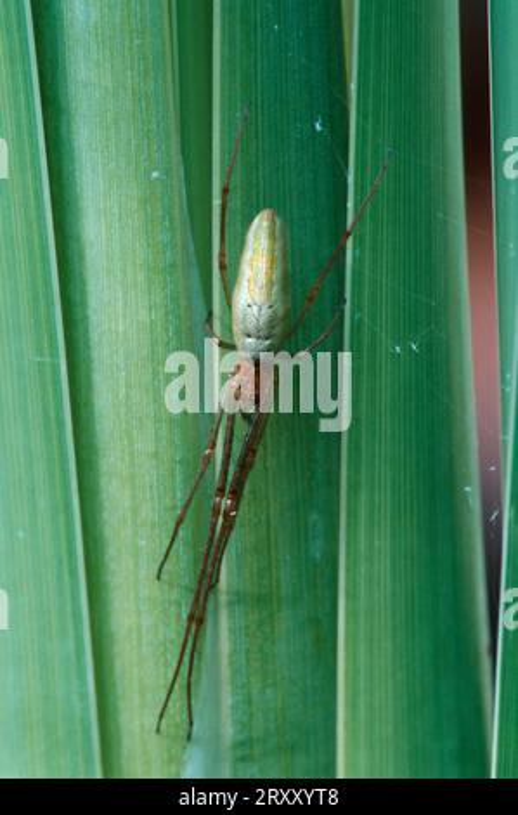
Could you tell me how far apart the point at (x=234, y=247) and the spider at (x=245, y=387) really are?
0.008 m.

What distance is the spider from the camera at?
0.073 m.

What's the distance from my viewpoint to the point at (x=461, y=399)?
0.070 m.

